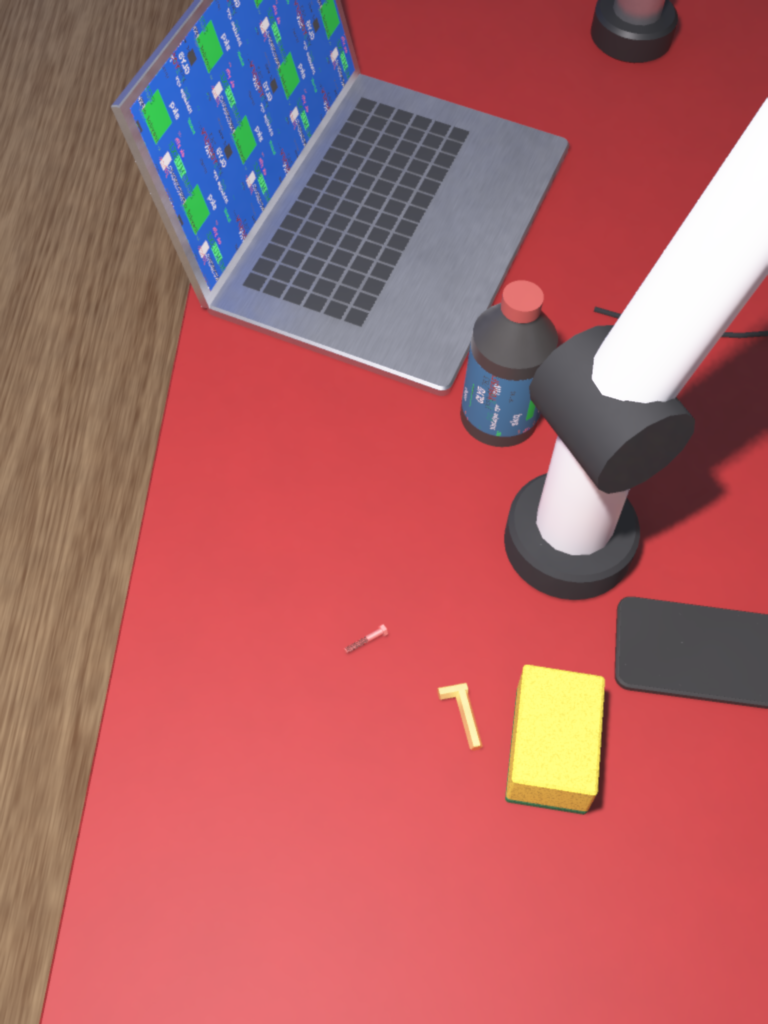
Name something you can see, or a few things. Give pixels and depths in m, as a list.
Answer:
- bolt (366, 639): 0.974 m
- hex key (464, 712): 0.944 m

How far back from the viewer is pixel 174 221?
106.3 centimetres

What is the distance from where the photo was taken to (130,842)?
891 mm

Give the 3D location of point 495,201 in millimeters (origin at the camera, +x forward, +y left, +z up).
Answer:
(1211, -101, 282)

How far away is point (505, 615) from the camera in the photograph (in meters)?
0.997

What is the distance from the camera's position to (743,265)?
0.766 metres

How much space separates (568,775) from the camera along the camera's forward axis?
0.887m

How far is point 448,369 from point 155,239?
122.3 centimetres

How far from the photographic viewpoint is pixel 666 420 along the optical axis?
0.839 metres

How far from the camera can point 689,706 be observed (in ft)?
3.161

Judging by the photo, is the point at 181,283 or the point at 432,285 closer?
the point at 432,285

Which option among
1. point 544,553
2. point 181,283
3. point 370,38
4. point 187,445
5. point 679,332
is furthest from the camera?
point 181,283

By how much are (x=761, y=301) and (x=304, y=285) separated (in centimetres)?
40.3

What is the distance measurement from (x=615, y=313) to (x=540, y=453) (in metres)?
0.165

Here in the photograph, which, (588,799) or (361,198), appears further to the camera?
(361,198)

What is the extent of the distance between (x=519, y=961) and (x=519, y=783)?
113 mm

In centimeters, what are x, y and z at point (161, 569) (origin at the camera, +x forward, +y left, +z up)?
(100.4, 16.8, -4.3)

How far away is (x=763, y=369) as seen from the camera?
113.6 cm
